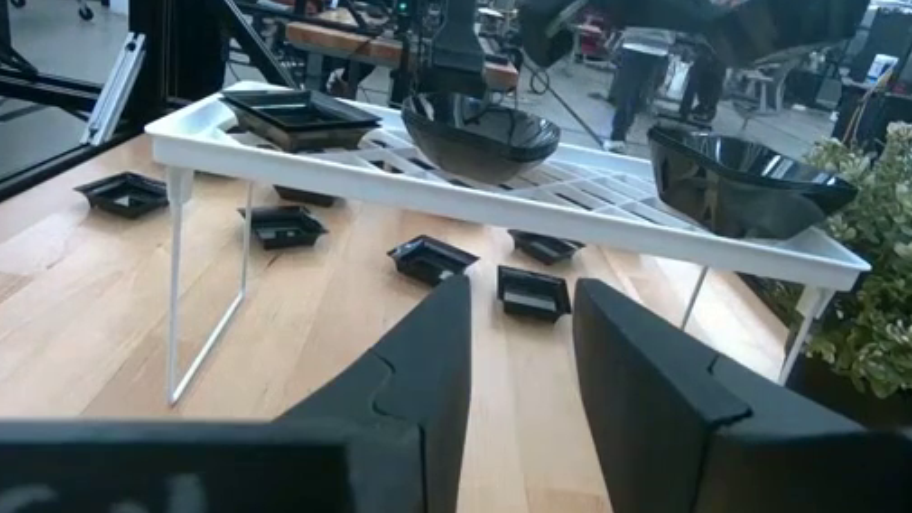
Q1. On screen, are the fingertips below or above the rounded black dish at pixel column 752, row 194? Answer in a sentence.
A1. The fingertips appear below the rounded black dish at pixel column 752, row 194 in the photo.

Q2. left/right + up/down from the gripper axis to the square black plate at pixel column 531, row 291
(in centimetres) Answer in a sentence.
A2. To center the square black plate at pixel column 531, row 291 on the tool axis, the gripper moves 4.2 centimetres to the right and 16.6 centimetres down.

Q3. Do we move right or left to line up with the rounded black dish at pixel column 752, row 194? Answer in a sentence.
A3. For alignment with the rounded black dish at pixel column 752, row 194, the direction of travel is right.

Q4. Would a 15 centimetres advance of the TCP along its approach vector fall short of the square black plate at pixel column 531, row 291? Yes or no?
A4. yes

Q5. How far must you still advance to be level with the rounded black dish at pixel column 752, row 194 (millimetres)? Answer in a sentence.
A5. Measured along the approach axis, the fingertips are short of the rounded black dish at pixel column 752, row 194 by 165 millimetres.

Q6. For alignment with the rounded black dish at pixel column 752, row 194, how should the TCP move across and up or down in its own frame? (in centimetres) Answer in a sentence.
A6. To center the rounded black dish at pixel column 752, row 194 on the tool axis, the gripper moves 12.2 centimetres to the right and 2.8 centimetres down.

